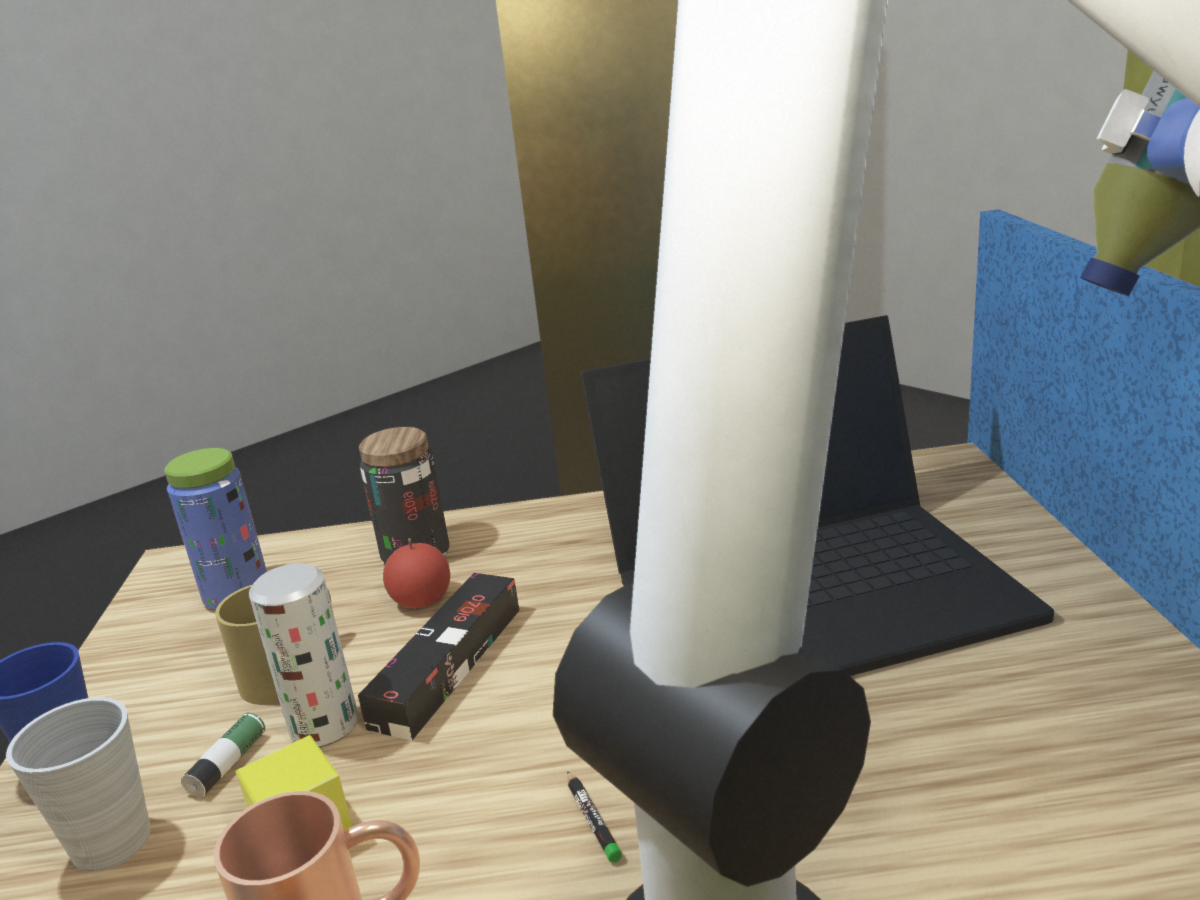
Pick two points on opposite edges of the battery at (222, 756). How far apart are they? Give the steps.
Physical span ≈ 7.2 cm
Endpoints: (187, 792), (260, 718)
Apparent span = sqrt((260 - 187)^2 + (792 - 718)^2) = 104 px
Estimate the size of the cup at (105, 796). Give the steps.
Physical span ≈ 11.0 cm
Endpoints: (50, 710), (139, 848)
Apparent span = sqrt((139 - 50)^2 + (848 - 710)^2) = 164 px
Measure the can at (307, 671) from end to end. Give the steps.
Physical span ≈ 14.0 cm
Endpoints: (281, 566), (326, 745)
Apparent span = sqrt((326 - 281)^2 + (745 - 566)^2) = 185 px
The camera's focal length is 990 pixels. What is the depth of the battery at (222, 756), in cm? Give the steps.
Distance from the camera = focal length * physical span / apparent span = 990 * 7.2 / 104 = 68.5 cm
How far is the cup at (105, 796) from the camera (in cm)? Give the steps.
Distance from the camera = focal length * physical span / apparent span = 990 * 11.0 / 164 = 66.4 cm
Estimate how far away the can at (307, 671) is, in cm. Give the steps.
Distance from the camera = focal length * physical span / apparent span = 990 * 14.0 / 185 = 74.9 cm
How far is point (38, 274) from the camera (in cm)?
267.6
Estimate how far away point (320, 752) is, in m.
0.66
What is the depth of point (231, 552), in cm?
91.8
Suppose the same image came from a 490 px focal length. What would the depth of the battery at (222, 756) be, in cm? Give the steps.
Distance from the camera = focal length * physical span / apparent span = 490 * 7.2 / 104 = 33.9 cm
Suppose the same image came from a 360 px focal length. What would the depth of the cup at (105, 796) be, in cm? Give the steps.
Distance from the camera = focal length * physical span / apparent span = 360 * 11.0 / 164 = 24.1 cm
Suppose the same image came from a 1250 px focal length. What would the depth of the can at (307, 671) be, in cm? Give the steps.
Distance from the camera = focal length * physical span / apparent span = 1250 * 14.0 / 185 = 94.6 cm
